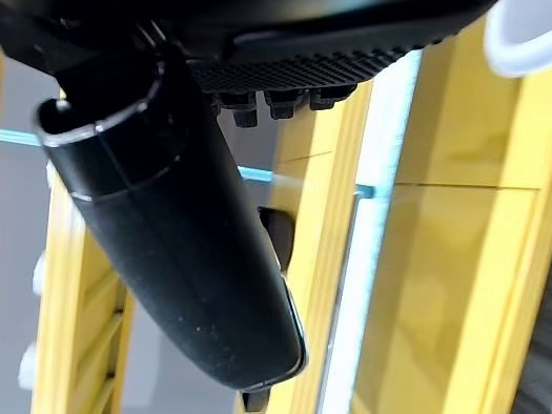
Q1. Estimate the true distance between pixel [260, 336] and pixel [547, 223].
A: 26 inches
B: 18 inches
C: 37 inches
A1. A

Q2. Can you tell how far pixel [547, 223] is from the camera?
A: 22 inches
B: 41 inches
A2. A

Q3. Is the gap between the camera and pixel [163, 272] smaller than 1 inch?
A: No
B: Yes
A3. A

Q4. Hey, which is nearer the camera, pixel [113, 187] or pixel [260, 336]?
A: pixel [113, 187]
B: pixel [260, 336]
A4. A

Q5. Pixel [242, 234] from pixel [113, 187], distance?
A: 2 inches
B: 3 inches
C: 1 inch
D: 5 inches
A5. C

